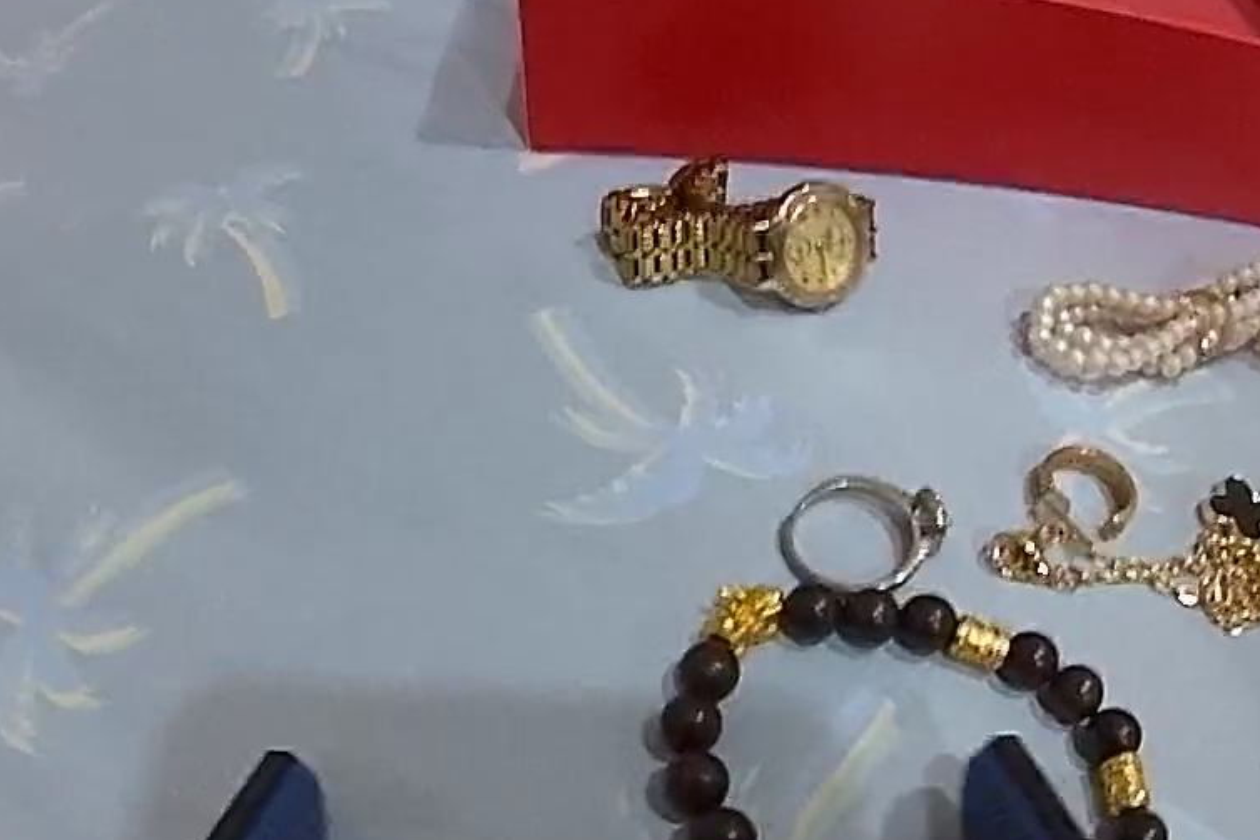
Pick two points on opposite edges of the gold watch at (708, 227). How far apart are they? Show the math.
Actual span ≈ 4.9 cm
Edges: (602, 214), (874, 249)
Apparent span = √((874 - 602)² + (249 - 214)²) = 274 px
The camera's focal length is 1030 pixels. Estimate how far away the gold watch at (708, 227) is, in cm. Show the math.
Distance from the camera = focal length × actual span / apparent span = 1030 × 4.9 / 274 = 18.4 cm
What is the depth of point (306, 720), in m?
0.13
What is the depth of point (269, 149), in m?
0.21
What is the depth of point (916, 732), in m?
0.13
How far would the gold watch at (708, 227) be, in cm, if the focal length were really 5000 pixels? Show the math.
Distance from the camera = focal length × actual span / apparent span = 5000 × 4.9 / 274 = 89.4 cm
